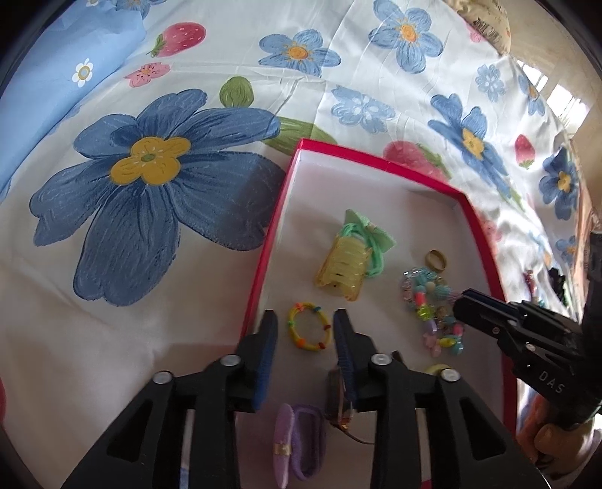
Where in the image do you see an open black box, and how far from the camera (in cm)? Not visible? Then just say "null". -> null
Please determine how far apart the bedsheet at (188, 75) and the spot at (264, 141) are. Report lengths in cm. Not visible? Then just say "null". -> approx. 21.0 centimeters
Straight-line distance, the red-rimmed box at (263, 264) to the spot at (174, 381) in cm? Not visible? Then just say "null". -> approx. 8.4 centimeters
